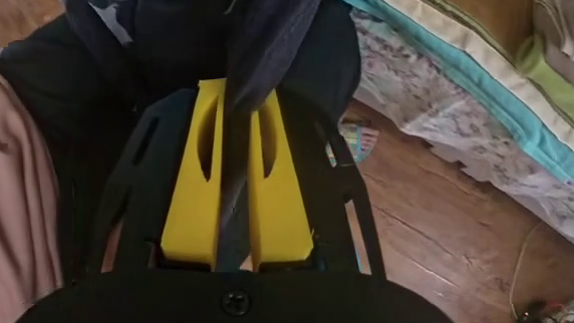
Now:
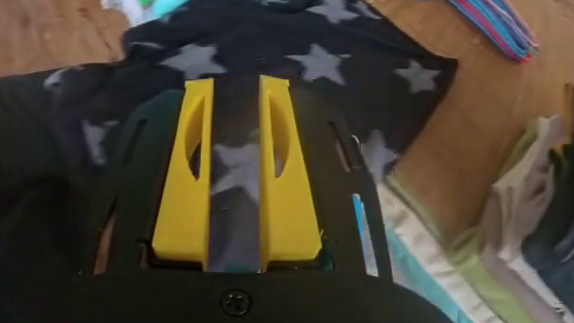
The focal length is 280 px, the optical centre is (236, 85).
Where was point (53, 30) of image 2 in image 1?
[52, 12]
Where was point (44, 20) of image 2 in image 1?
[39, 9]
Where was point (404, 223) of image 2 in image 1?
[470, 41]
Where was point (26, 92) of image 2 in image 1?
[63, 26]
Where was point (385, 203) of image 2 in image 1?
[448, 26]
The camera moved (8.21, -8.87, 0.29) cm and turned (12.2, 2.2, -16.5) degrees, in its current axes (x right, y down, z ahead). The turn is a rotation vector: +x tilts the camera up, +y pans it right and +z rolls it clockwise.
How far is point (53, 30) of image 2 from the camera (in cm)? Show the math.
Same point in image 1: (52, 12)
Lens distortion: too large to triangulate
Depth: about 153.8 cm
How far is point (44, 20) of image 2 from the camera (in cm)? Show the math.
Same point in image 1: (39, 9)
Lens distortion: too large to triangulate
Depth: about 161.2 cm
